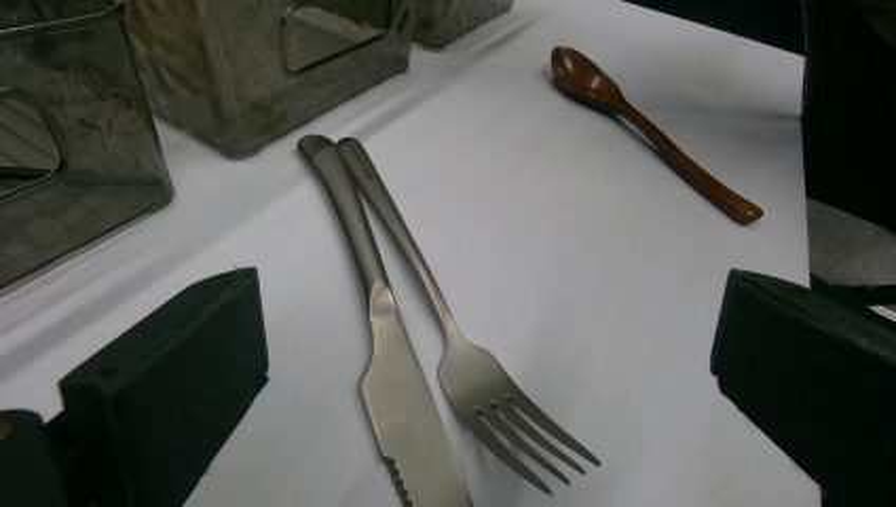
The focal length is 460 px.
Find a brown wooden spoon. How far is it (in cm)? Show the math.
Position in the image: (580, 77)
Opposite edges: (551, 56), (760, 214)
Span in pixels = √((760 - 551)² + (214 - 56)²) = 262 px
True span ≈ 17.2 cm
Distance = focal length × true span / span in pixels = 460 × 17.2 / 262 = 30.2 cm
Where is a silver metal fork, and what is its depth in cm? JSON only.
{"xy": [493, 406], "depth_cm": 15.4}
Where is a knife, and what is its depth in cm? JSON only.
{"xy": [408, 427], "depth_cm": 14.4}
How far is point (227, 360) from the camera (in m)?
0.073
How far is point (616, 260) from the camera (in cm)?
21.4
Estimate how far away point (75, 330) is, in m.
0.150
